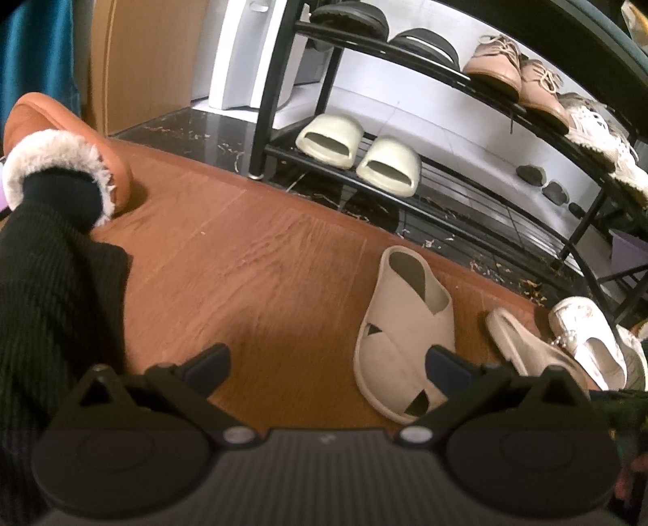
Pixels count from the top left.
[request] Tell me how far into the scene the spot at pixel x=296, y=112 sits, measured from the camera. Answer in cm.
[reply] 87.9 centimetres
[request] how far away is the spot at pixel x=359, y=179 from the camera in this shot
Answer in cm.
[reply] 43.2 centimetres
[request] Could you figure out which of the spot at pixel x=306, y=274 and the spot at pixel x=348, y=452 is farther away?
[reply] the spot at pixel x=306, y=274
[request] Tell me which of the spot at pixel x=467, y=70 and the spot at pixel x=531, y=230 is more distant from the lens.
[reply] the spot at pixel x=531, y=230
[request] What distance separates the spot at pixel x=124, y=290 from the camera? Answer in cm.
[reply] 25.3 centimetres
